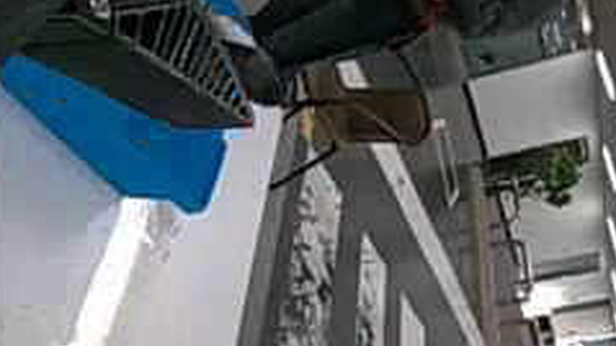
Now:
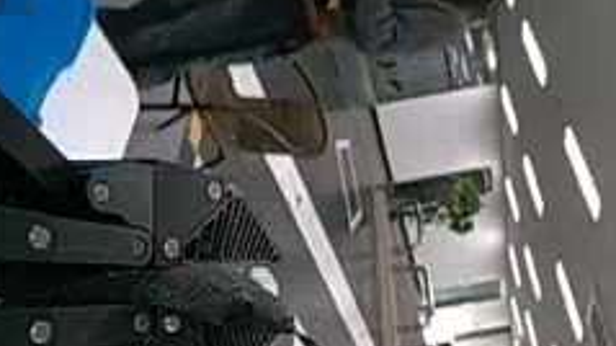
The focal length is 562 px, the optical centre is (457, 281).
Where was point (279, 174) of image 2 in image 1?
[383, 159]
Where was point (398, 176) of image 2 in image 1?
[492, 151]
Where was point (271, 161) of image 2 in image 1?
[376, 148]
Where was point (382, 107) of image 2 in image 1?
[474, 81]
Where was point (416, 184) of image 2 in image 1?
[511, 158]
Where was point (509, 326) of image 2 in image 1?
[608, 299]
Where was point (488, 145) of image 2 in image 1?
[584, 114]
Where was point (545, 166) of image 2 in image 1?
out of view
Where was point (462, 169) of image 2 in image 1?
[558, 140]
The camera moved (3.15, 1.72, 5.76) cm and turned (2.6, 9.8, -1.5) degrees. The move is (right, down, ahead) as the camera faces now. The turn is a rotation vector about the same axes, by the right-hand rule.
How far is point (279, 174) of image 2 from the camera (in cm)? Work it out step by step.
In image 1: (383, 159)
Lens distortion: small
Without the rotation = (383, 159) rotated by (-2.6, -9.8, 1.5) degrees = (286, 178)
Disparity in x = 286 - 279 = 7 px, too small to triangulate
Estimated depth ~ 424.0 cm
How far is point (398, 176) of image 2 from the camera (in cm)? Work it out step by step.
In image 1: (492, 151)
Lens distortion: small
Without the rotation = (492, 151) rotated by (-2.6, -9.8, 1.5) degrees = (399, 177)
Disparity in x = 399 - 398 = 1 px, too small to triangulate
Estimated depth ~ 1124.1 cm
